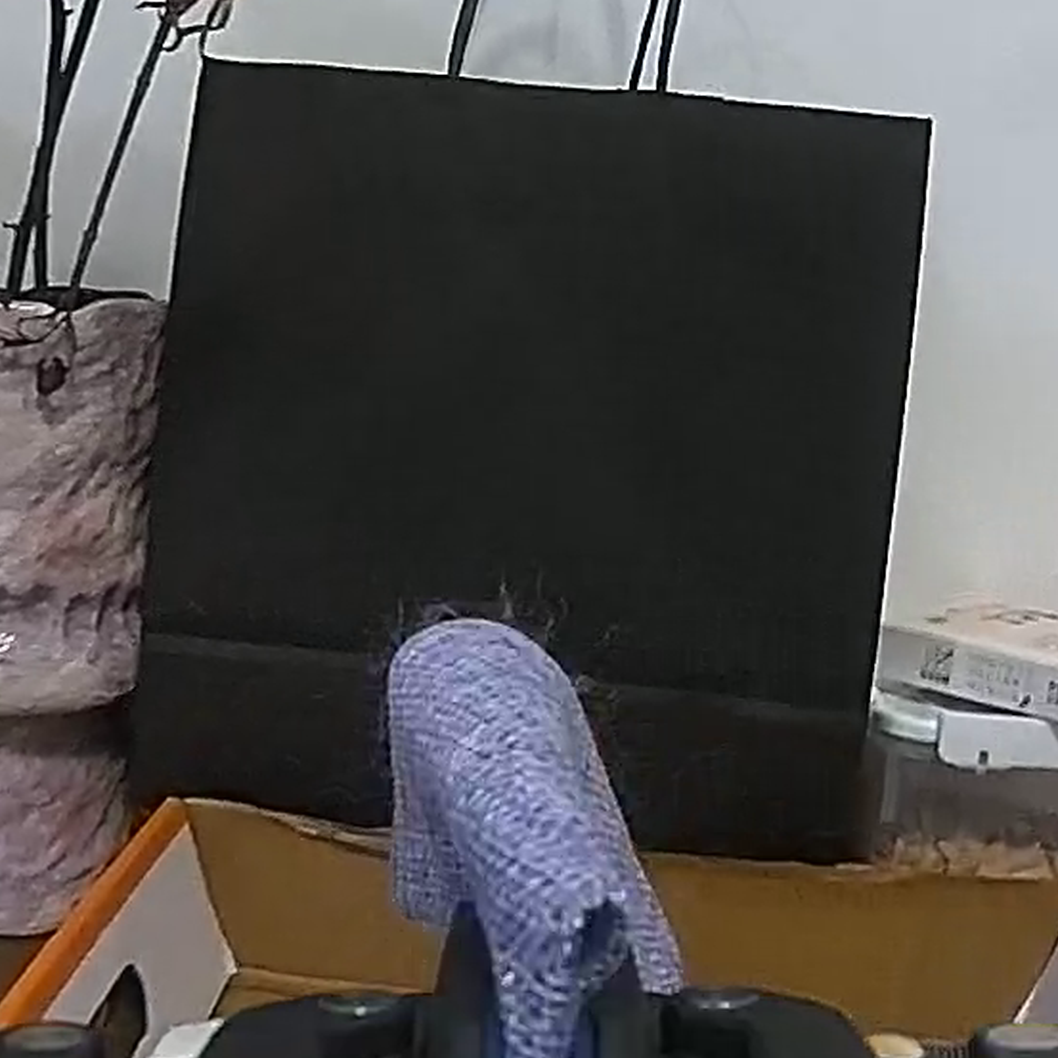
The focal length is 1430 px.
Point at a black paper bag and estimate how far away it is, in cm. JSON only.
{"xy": [550, 358], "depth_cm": 46.8}
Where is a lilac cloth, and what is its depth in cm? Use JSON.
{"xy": [507, 815], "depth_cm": 12.8}
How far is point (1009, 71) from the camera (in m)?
0.548
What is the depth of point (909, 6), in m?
0.544
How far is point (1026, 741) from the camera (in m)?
0.478
